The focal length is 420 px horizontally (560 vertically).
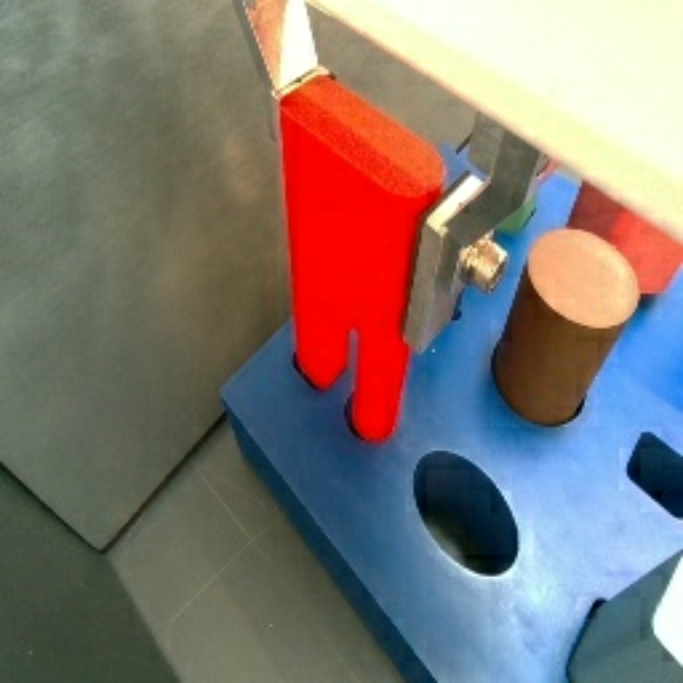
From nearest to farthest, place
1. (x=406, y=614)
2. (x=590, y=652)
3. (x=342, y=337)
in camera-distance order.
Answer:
(x=590, y=652), (x=406, y=614), (x=342, y=337)

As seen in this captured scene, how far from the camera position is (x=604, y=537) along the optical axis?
162 mm

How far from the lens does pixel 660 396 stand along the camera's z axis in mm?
190

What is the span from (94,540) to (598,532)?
0.231 meters

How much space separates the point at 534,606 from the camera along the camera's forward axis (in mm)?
152

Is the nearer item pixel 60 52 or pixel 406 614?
pixel 406 614

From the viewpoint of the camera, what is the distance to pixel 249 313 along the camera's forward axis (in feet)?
0.839

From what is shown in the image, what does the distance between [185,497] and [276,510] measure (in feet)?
0.168

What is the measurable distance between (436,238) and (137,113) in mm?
186

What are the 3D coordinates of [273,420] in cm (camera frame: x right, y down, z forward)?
(-2.8, 2.6, 19.3)

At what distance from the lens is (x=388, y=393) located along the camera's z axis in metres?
0.178

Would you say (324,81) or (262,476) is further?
(262,476)

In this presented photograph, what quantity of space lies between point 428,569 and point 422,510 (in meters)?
0.058

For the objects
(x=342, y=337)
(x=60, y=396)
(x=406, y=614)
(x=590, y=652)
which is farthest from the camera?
(x=60, y=396)

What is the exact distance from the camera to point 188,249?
0.236 m

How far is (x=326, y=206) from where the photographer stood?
0.459 feet

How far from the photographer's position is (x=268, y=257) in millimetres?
263

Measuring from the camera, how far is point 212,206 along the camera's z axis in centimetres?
24.4

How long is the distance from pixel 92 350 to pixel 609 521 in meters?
0.242

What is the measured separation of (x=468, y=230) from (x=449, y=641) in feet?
0.355

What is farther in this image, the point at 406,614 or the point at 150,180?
the point at 150,180

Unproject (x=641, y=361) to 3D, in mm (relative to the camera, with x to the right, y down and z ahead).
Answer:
(149, 6, 200)

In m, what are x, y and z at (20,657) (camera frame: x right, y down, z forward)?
(-0.099, 0.074, 0.131)
